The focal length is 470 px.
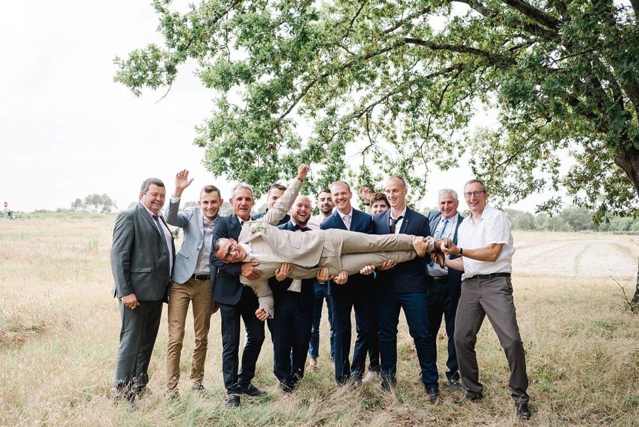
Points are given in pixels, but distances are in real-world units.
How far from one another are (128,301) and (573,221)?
30.3m

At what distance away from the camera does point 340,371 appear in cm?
588

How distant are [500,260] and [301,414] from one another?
9.12 feet

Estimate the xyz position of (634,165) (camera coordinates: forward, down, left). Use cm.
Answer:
(1037, -105, -691)

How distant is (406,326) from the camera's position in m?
9.98

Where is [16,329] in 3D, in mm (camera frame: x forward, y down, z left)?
(8424, 2097, 5483)

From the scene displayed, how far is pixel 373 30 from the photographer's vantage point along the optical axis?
1118 centimetres

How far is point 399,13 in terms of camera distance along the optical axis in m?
11.6

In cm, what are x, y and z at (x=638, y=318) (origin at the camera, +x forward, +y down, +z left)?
(1038, 231, -700)

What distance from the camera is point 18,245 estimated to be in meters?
15.4

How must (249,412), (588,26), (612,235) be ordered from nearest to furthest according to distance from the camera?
(249,412) < (588,26) < (612,235)

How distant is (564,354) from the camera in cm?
717

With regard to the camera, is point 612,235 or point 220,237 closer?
point 220,237

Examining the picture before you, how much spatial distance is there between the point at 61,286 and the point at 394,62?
10.4 m

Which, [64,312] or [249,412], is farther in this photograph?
[64,312]

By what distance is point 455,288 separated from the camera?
6241 mm

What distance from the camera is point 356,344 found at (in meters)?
6.06

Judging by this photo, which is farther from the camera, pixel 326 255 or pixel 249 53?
pixel 249 53

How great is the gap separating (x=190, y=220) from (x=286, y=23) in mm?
4842

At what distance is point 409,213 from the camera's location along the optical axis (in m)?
5.94

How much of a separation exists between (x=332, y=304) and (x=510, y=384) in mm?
2210

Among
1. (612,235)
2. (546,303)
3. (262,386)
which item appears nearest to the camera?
(262,386)

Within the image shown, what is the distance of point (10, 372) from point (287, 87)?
21.8 feet
